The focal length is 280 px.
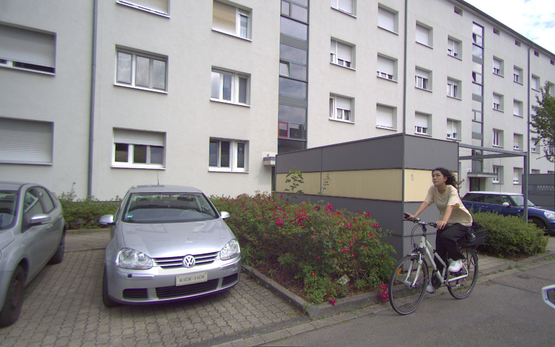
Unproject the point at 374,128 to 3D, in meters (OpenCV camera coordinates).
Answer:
(5.39, -2.57, 16.19)

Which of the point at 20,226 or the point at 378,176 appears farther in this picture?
the point at 378,176

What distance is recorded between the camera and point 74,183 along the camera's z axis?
935 centimetres

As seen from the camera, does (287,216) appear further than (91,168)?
No

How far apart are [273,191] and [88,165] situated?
21.9ft

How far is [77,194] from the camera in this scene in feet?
30.7

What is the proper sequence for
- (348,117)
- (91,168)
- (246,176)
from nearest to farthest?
(91,168) < (246,176) < (348,117)

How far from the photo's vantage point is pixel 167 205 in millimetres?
6294

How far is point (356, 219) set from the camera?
4438 mm

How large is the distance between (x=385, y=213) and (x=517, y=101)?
94.2 ft

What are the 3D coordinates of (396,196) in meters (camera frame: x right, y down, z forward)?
(1.98, 0.34, 4.82)

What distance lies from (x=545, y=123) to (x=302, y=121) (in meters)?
18.4

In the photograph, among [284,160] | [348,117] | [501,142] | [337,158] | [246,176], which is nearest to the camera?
[337,158]

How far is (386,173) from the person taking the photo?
4.99 metres

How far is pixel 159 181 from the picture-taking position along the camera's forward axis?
10.6 meters

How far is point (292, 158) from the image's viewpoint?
25.6 feet

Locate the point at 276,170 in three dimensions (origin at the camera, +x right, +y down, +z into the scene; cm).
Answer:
(-10, -14, 850)

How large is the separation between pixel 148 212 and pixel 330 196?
3753 mm

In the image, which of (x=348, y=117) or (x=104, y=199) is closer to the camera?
(x=104, y=199)

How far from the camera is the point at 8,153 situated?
8.75 meters

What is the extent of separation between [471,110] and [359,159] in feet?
68.5

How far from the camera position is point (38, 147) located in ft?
29.8

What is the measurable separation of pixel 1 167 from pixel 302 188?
8.98 metres
